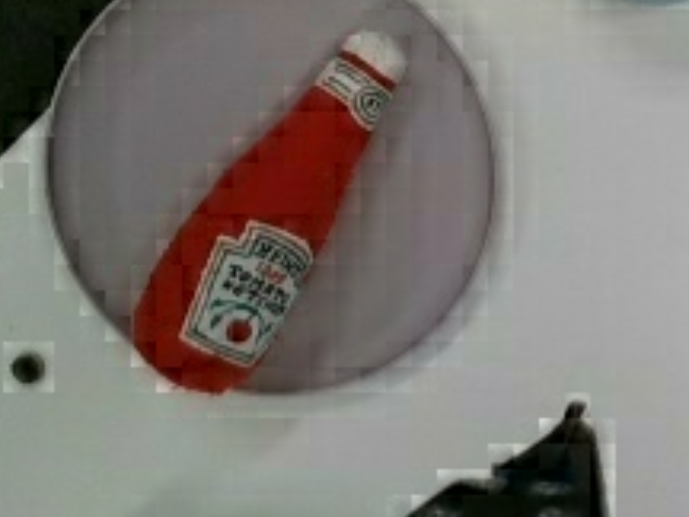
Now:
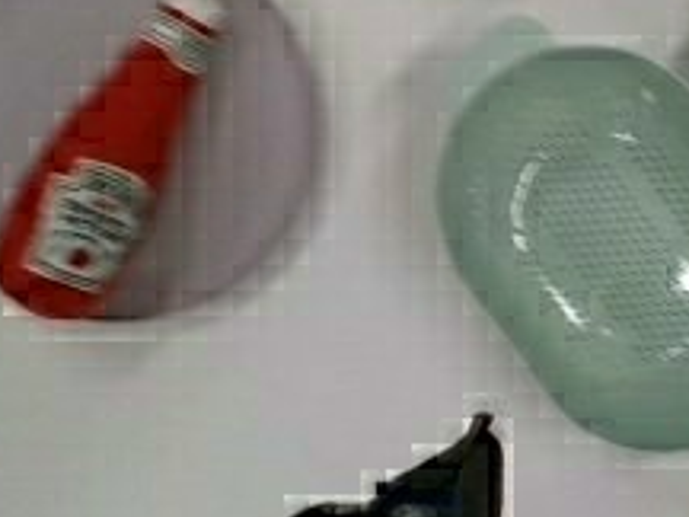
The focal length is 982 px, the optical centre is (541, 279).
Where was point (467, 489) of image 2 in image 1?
on the gripper
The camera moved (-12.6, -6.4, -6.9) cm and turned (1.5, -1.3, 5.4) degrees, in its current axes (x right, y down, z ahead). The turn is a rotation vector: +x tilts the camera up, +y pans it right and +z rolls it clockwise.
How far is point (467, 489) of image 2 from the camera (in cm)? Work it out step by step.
In image 1: it moves with the camera, so can't triangulate
Depth: about 13.3 cm
